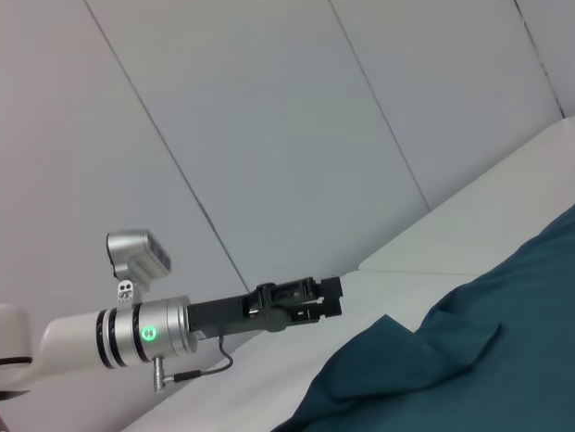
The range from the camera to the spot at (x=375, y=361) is 55 centimetres.
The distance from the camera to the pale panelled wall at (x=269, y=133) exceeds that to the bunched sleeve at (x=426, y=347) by 41 centimetres.
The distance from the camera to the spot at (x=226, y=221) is 94 centimetres.
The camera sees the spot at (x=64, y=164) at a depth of 85 centimetres.
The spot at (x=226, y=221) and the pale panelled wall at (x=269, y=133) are 17 centimetres apart.
